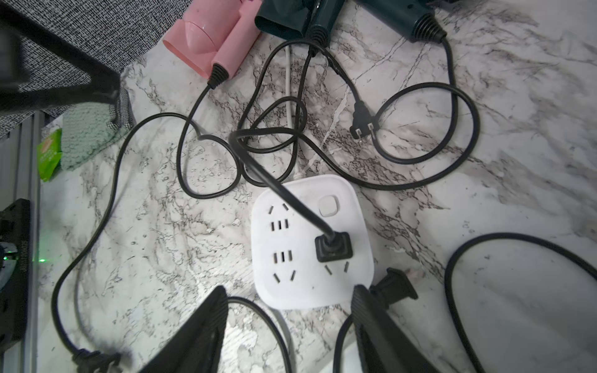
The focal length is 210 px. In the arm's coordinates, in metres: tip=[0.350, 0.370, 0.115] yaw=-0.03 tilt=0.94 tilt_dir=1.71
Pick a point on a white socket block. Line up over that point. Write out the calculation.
White socket block: at (297, 283)
Going straight down, the gripper lands at: (313, 296)
Offset right in the image ≈ -0.012 m
Offset up in the image ≈ 0.009 m
Image right, in the arm's axes = (cos(yaw), sin(yaw)) = (cos(-0.03), sin(-0.03)) = (1.000, -0.030)
Image up, in the arm's axes = (-sin(yaw), cos(yaw)) = (0.030, 1.000)
Move = offset right × image right + offset up × image up = -0.012 × (1.000, -0.030) + 0.009 × (0.030, 1.000) = (-0.012, 0.009) m
Goal = tip + move = (0.350, 0.370) + (-0.012, 0.009) = (0.338, 0.379) m
Distance to move = √((-0.012)² + 0.009²) = 0.015 m
Already lined up (within 0.02 m)? 0.015 < 0.02, so yes
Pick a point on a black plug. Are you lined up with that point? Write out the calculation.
Black plug: at (94, 361)
Going straight down, the gripper lands at: (313, 296)
Offset right in the image ≈ -0.205 m
Offset up in the image ≈ -0.053 m
Image right, in the arm's axes = (cos(yaw), sin(yaw)) = (cos(-0.03), sin(-0.03)) = (1.000, -0.030)
Image up, in the arm's axes = (-sin(yaw), cos(yaw)) = (0.030, 1.000)
Move = offset right × image right + offset up × image up = -0.205 × (1.000, -0.030) + (-0.053) × (0.030, 1.000) = (-0.207, -0.047) m
Goal = tip + move = (0.350, 0.370) + (-0.207, -0.047) = (0.143, 0.323) m
Distance to move = √((-0.207)² + (-0.047)²) = 0.212 m
Lined up (within 0.02 m)? 0.212 ≥ 0.02, so no
